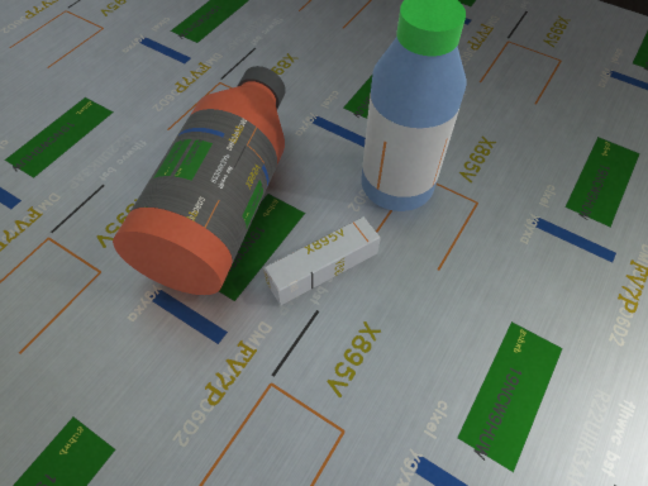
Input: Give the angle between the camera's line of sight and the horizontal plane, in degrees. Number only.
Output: 58
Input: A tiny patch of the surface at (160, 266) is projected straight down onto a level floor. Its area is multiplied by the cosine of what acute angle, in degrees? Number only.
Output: 90
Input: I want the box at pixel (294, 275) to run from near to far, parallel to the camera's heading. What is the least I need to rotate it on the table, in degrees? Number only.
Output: 58
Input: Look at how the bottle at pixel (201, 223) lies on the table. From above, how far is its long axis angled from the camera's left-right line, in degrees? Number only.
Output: 73
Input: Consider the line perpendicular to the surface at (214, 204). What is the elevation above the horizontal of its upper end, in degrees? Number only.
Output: 52
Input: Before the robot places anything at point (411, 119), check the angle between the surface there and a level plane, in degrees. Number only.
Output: 90
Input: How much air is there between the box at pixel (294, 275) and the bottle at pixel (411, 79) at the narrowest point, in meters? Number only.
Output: 0.024
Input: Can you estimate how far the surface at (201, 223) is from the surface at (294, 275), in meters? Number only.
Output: 0.058
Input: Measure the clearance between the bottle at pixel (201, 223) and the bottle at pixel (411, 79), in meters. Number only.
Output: 0.049
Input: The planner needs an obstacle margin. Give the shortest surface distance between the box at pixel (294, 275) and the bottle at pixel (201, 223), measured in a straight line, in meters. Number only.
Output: 0.017
